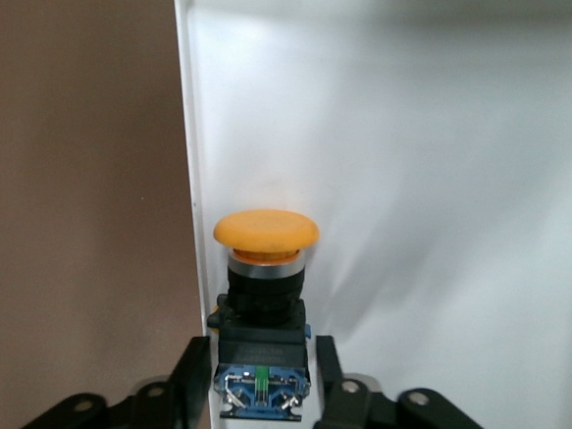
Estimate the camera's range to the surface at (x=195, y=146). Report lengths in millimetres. 159mm
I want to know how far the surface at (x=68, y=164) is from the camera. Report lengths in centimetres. 18.4cm
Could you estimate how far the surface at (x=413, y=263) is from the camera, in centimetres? 16.7cm
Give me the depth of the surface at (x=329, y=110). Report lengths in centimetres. 15.4cm
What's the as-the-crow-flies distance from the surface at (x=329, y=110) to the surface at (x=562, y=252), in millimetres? 119mm
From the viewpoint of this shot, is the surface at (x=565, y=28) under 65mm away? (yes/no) no
